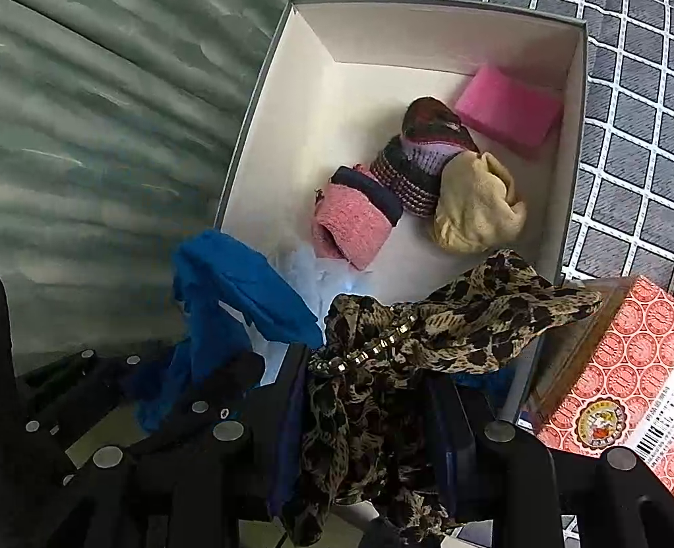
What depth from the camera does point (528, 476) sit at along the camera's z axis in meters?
0.063

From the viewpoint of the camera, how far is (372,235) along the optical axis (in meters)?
0.272

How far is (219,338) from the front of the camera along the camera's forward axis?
172mm

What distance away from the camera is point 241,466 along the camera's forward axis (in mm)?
75

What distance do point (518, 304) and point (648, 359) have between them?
0.070 meters

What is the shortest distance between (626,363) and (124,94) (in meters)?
0.783

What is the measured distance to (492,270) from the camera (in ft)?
0.409

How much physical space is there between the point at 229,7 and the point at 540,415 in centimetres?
87.0

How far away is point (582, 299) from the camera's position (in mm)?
107

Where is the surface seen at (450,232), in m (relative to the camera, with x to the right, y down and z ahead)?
(0.072, -0.026, 0.250)

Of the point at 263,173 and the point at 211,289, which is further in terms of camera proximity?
the point at 263,173

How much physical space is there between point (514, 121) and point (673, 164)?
0.139 m

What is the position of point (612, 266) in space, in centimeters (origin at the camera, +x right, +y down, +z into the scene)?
(19.9, -0.3, 24.6)

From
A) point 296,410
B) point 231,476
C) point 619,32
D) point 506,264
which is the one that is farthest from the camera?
point 619,32

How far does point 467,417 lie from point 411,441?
0.025m

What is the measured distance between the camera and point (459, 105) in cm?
26.8

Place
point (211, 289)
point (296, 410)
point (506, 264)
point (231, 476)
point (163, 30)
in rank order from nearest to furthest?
1. point (231, 476)
2. point (296, 410)
3. point (506, 264)
4. point (211, 289)
5. point (163, 30)

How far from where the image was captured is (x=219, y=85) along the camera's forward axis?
78.7cm

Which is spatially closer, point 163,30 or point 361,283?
point 361,283

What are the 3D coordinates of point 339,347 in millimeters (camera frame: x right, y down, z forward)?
(1, 20, 111)

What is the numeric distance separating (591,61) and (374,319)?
0.298 metres

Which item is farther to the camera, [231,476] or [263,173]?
[263,173]

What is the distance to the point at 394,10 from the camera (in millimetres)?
225
